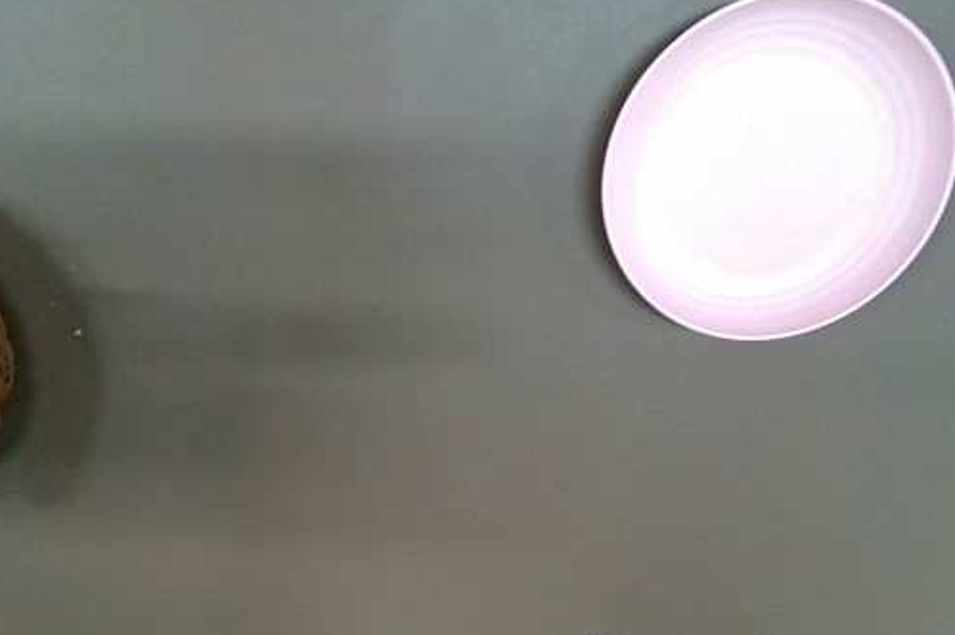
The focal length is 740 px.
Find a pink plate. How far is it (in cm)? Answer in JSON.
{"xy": [781, 161], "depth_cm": 43.7}
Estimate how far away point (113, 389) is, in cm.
54.0
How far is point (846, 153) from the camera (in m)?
0.433
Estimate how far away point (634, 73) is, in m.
0.432
